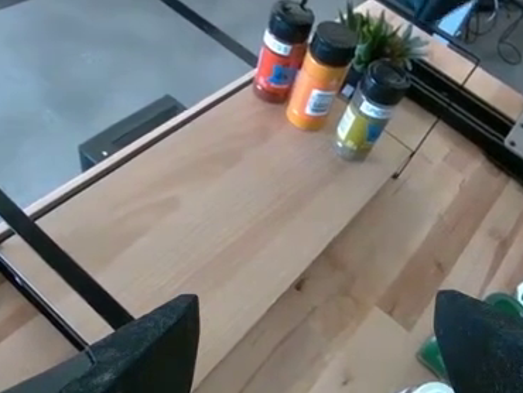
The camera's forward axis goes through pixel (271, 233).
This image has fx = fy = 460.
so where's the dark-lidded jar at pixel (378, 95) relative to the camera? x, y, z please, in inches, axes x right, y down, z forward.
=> (4.1, -5.2, 17.2)
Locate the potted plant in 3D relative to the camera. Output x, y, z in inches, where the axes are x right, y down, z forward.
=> (5.7, -9.2, 22.2)
